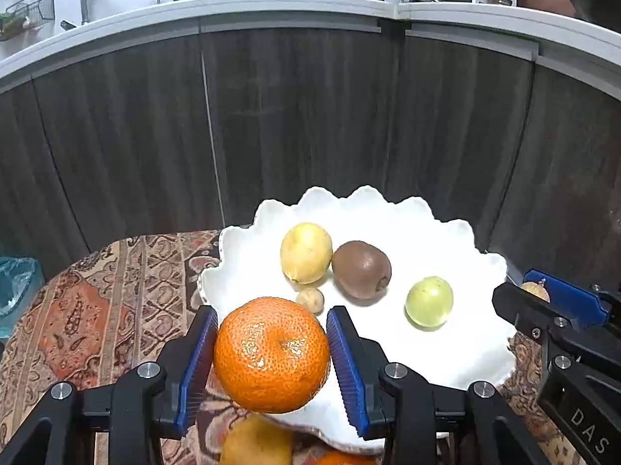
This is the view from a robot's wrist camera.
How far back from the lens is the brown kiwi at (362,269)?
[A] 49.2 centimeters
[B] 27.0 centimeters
B
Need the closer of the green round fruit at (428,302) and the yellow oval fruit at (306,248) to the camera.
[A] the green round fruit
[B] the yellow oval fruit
A
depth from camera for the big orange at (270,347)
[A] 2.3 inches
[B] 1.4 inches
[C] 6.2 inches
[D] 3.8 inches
D
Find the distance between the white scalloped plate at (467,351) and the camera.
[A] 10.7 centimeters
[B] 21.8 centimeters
B
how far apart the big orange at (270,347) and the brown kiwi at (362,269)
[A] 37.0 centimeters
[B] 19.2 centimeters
B
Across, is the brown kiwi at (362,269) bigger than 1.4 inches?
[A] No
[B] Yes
B
